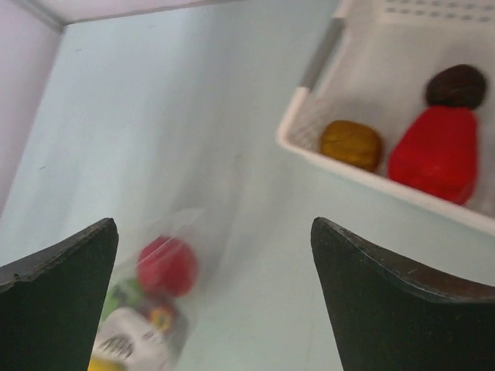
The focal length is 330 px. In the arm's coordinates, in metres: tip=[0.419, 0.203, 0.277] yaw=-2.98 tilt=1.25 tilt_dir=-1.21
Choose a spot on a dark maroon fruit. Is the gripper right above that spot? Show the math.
Dark maroon fruit: at (456, 88)
Going straight down, the gripper lands at: (331, 265)
Offset right in the image ≈ 0.136 m
Offset up in the image ≈ 0.149 m
Image right, in the arm's axes = (cos(yaw), sin(yaw)) = (cos(-2.98), sin(-2.98)) = (-0.987, -0.161)
Image up, in the arm's axes = (-sin(yaw), cos(yaw)) = (0.161, -0.987)
Move = offset right · image right + offset up · image up = 0.136 · (-0.987, -0.161) + 0.149 · (0.161, -0.987) = (-0.110, -0.169) m
Goal = tip + move = (0.419, 0.203) + (-0.110, -0.169) = (0.309, 0.034) m
Length of the move = √((-0.110)² + (-0.169)²) = 0.202 m
Lined up (within 0.02 m)? 0.202 ≥ 0.02, so no
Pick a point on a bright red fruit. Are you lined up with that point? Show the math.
Bright red fruit: at (434, 158)
Going straight down, the gripper lands at: (331, 265)
Offset right in the image ≈ 0.105 m
Offset up in the image ≈ 0.080 m
Image right, in the arm's axes = (cos(yaw), sin(yaw)) = (cos(-2.98), sin(-2.98)) = (-0.987, -0.161)
Image up, in the arm's axes = (-sin(yaw), cos(yaw)) = (0.161, -0.987)
Move = offset right · image right + offset up · image up = 0.105 · (-0.987, -0.161) + 0.080 · (0.161, -0.987) = (-0.091, -0.096) m
Goal = tip + move = (0.419, 0.203) + (-0.091, -0.096) = (0.328, 0.107) m
Length of the move = √((-0.091)² + (-0.096)²) = 0.132 m
Lined up (within 0.02 m)? 0.132 ≥ 0.02, so no
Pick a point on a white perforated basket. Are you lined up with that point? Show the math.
White perforated basket: at (395, 40)
Going straight down, the gripper lands at: (331, 265)
Offset right in the image ≈ 0.099 m
Offset up in the image ≈ 0.249 m
Image right, in the arm's axes = (cos(yaw), sin(yaw)) = (cos(-2.98), sin(-2.98)) = (-0.987, -0.161)
Image up, in the arm's axes = (-sin(yaw), cos(yaw)) = (0.161, -0.987)
Move = offset right · image right + offset up · image up = 0.099 · (-0.987, -0.161) + 0.249 · (0.161, -0.987) = (-0.058, -0.262) m
Goal = tip + move = (0.419, 0.203) + (-0.058, -0.262) = (0.361, -0.059) m
Length of the move = √((-0.058)² + (-0.262)²) = 0.268 m
Lined up (within 0.02 m)? 0.268 ≥ 0.02, so no
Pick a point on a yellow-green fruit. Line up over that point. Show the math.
Yellow-green fruit: at (349, 142)
Going straight down, the gripper lands at: (331, 265)
Offset right in the image ≈ 0.039 m
Offset up in the image ≈ 0.117 m
Image right, in the arm's axes = (cos(yaw), sin(yaw)) = (cos(-2.98), sin(-2.98)) = (-0.987, -0.161)
Image up, in the arm's axes = (-sin(yaw), cos(yaw)) = (0.161, -0.987)
Move = offset right · image right + offset up · image up = 0.039 · (-0.987, -0.161) + 0.117 · (0.161, -0.987) = (-0.020, -0.122) m
Goal = tip + move = (0.419, 0.203) + (-0.020, -0.122) = (0.399, 0.081) m
Length of the move = √((-0.020)² + (-0.122)²) = 0.124 m
Already lined up (within 0.02 m)? 0.124 ≥ 0.02, so no
